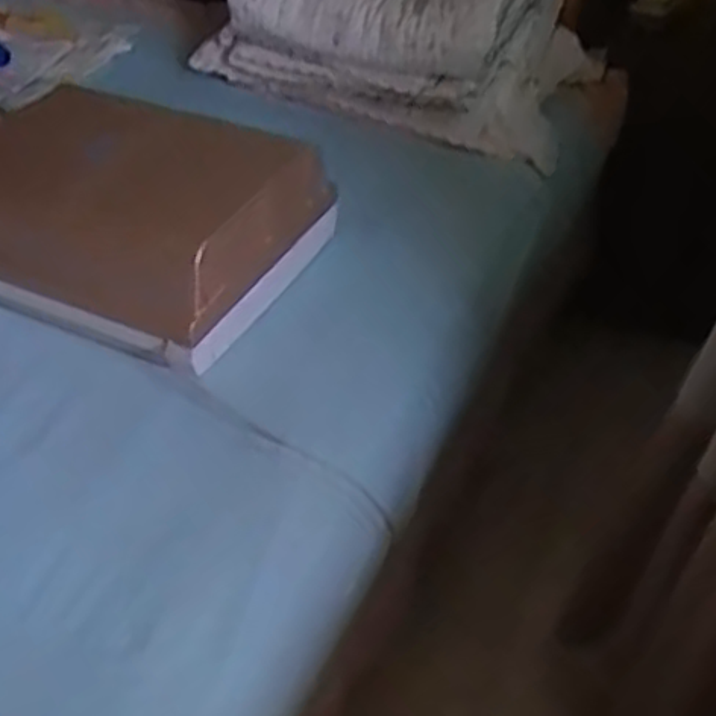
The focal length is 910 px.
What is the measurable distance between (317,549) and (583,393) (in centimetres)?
91.6

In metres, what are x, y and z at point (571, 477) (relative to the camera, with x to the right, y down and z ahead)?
(0.375, 0.213, 1.630)

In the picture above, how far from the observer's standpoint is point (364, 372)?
1347 mm

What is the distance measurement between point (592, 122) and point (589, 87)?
67 mm

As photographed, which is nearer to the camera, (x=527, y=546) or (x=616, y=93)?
(x=527, y=546)

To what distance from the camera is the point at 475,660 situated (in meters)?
1.336

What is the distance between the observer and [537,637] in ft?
4.547

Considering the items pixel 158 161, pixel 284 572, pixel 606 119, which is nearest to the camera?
pixel 284 572

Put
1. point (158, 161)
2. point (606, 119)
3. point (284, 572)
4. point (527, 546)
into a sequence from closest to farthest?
point (284, 572) → point (158, 161) → point (527, 546) → point (606, 119)

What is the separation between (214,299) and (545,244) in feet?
2.324

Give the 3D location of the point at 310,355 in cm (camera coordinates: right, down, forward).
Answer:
(-6.7, -0.2, 126.3)

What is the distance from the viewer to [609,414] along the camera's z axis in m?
1.720

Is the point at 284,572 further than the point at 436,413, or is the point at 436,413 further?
the point at 436,413

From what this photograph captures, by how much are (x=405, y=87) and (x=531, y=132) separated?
22.7cm

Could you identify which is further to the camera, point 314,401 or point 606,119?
point 606,119

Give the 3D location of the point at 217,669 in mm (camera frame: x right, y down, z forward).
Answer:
(-130, 291, 817)

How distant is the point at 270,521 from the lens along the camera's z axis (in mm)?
912

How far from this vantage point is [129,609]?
0.849m

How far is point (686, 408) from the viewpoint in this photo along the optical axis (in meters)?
0.996

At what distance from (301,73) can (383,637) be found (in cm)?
95.5

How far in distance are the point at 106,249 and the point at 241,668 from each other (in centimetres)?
64.6

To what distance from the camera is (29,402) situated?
1057 mm

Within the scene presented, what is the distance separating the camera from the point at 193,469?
968 millimetres
